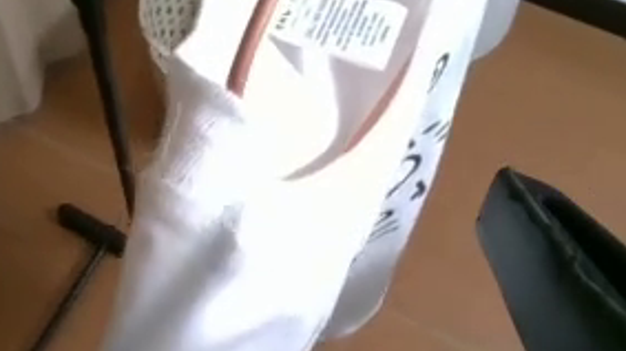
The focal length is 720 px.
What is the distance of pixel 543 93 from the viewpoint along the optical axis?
169.3 centimetres

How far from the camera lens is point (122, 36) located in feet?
5.364

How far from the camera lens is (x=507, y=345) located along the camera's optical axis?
1416 millimetres

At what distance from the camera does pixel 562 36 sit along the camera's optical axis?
69.67 inches

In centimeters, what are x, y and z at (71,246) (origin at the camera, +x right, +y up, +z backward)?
(-48.2, -14.0, -138.2)

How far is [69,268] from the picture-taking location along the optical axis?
1361 mm

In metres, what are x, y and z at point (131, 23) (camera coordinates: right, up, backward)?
(-0.423, 0.357, -1.657)

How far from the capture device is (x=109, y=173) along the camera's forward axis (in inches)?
57.61

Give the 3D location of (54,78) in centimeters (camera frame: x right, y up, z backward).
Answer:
(-58.2, 22.4, -156.8)

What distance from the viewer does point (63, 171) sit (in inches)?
57.53

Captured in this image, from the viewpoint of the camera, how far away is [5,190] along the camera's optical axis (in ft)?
4.683

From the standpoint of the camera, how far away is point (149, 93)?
1.569m
